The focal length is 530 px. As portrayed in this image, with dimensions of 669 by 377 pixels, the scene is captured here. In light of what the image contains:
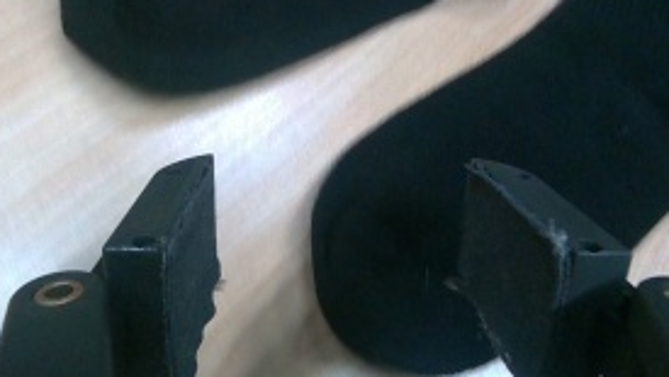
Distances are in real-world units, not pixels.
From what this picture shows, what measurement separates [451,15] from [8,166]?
162 millimetres

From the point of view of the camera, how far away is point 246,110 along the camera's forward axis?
0.534ft

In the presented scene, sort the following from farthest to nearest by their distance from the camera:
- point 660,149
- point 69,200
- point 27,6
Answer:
1. point 660,149
2. point 27,6
3. point 69,200

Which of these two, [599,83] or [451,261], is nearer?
[451,261]

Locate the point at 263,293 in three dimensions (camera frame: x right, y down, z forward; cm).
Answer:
(-1.9, 2.7, 13.7)

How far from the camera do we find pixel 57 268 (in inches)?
4.97

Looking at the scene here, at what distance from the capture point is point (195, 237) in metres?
0.086

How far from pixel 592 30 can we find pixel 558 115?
0.053 metres

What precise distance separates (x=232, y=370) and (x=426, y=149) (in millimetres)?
88

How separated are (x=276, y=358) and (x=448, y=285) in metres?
0.052

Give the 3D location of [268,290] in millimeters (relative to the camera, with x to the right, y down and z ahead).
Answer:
(-17, 27, 138)

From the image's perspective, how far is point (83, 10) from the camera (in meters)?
0.155

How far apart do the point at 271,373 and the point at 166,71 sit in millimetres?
95

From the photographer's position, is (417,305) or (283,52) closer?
(417,305)

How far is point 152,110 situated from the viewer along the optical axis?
0.154m

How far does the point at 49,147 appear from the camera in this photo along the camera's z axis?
0.460 feet

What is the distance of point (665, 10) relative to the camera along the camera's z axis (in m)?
0.233

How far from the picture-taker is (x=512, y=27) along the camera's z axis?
0.213 metres

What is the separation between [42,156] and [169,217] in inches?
3.25

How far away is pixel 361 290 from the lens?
14.3 centimetres

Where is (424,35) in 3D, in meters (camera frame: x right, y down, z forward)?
(0.033, -0.057, 0.198)

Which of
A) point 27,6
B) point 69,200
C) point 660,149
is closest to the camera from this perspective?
point 69,200

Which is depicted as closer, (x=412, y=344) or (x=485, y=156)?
(x=412, y=344)
